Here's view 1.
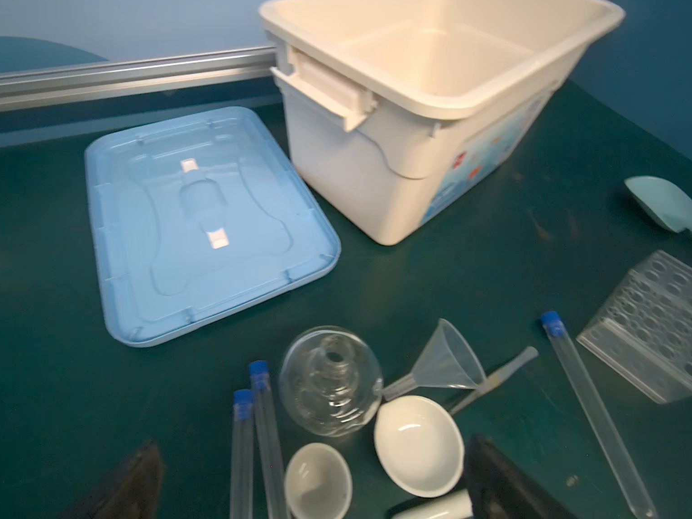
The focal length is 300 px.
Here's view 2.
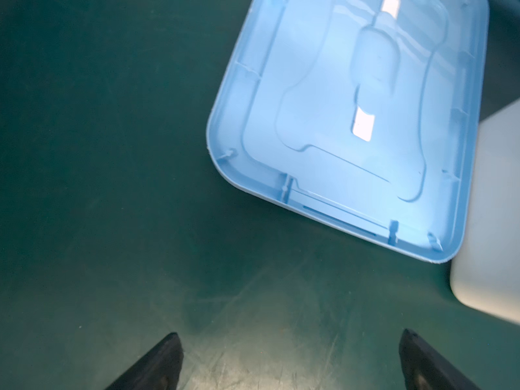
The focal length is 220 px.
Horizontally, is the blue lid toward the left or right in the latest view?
Right.

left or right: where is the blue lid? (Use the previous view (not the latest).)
Left.

